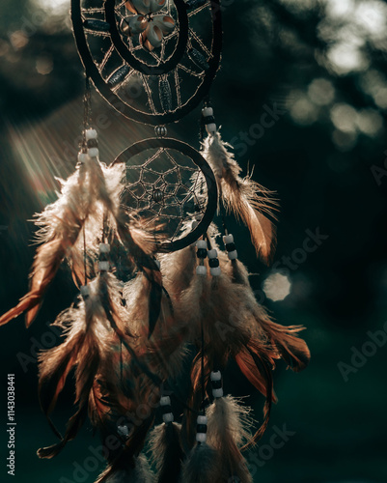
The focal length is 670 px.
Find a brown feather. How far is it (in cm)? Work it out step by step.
Location: (242, 195)
Opposite edges: (208, 136), (273, 250)
Apparent size = sqrt((273 - 208)**2 + (250 - 136)**2) = 131 px
Actual size ~ 10.0 cm
Distance from the camera = focal length * actual size / apparent size = 670 * 10.0 / 131 = 51.1 cm
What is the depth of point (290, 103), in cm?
72.3
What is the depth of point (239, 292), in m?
0.484
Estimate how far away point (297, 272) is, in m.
0.741
